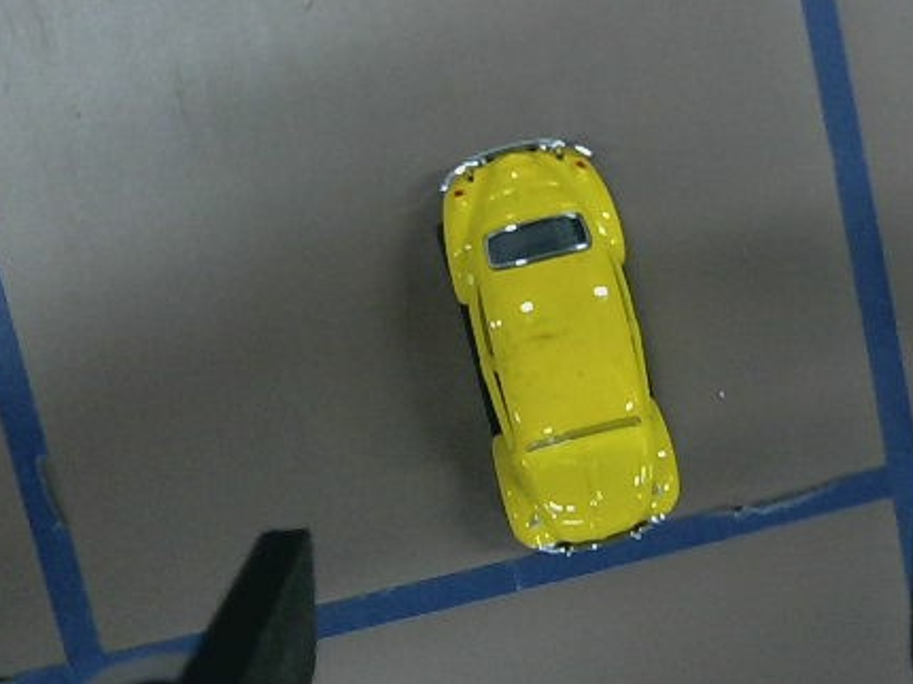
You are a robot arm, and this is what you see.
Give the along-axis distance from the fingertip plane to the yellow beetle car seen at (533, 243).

8.0 centimetres

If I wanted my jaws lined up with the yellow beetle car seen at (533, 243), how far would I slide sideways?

left: 1.1 centimetres

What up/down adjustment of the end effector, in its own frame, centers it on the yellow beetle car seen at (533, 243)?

up: 4.0 centimetres

